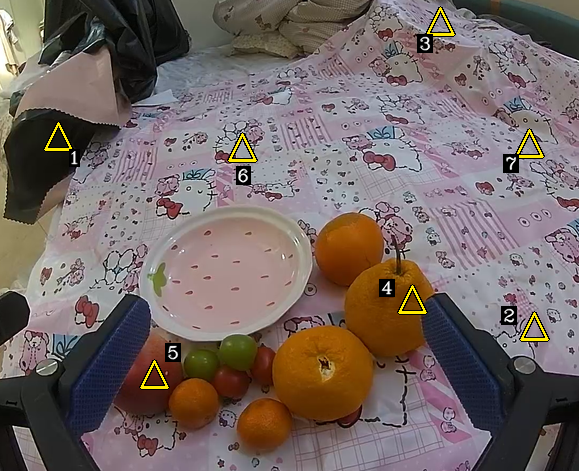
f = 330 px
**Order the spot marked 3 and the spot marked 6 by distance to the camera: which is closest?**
the spot marked 6

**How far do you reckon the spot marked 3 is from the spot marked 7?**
49.9 cm

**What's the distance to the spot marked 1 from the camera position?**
49.0 cm

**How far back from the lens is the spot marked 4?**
23.8 cm

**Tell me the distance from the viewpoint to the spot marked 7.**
45.6 cm

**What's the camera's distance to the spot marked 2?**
24.3 cm

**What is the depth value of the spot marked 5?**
24.0 cm

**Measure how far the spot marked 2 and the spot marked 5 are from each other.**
34.8 cm

